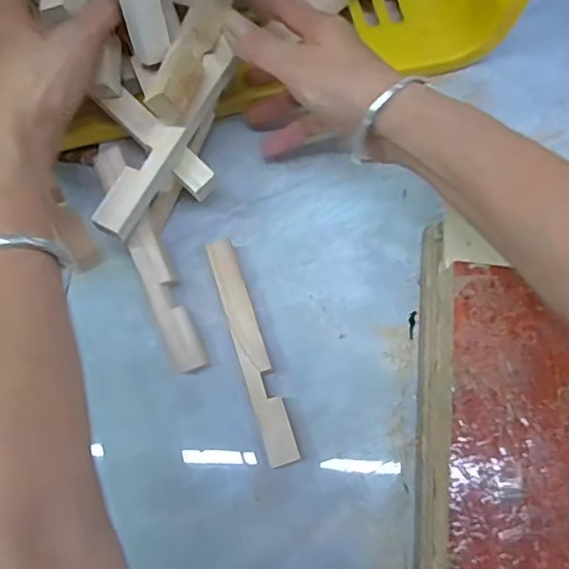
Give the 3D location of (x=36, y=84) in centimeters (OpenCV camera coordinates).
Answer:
(-13.1, -10.6, 29.4)

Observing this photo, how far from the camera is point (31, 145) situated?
0.941 ft

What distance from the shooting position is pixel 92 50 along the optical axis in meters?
0.33

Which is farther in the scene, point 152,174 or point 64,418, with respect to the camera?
point 152,174

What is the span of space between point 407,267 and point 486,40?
174mm

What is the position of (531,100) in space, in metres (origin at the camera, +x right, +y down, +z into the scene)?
(0.189, -0.141, 0.424)

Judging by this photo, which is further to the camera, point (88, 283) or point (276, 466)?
point (88, 283)

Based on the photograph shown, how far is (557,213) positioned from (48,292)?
0.773ft

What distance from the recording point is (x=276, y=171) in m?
0.41

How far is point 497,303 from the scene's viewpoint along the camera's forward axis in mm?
320

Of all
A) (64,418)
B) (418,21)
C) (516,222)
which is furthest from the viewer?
(418,21)

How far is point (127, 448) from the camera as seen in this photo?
0.35 meters

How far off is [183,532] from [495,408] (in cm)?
19.7

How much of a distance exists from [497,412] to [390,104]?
17.6 cm

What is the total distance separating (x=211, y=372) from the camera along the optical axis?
0.37 meters

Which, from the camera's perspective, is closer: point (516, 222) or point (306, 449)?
point (516, 222)

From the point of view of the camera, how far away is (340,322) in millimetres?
379

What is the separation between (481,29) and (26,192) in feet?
1.08

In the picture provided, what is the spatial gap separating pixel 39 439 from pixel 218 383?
0.16m

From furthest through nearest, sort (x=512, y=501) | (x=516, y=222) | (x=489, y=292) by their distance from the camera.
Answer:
(x=489, y=292), (x=512, y=501), (x=516, y=222)

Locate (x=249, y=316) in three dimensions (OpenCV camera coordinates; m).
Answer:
(-0.023, 0.021, 0.360)

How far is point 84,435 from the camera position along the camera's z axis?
0.24m

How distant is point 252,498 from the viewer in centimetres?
34.5
